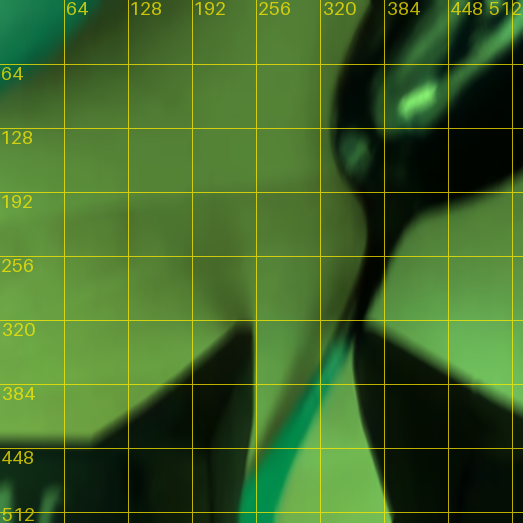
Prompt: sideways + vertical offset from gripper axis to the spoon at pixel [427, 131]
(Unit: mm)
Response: right 19 mm; up 49 mm

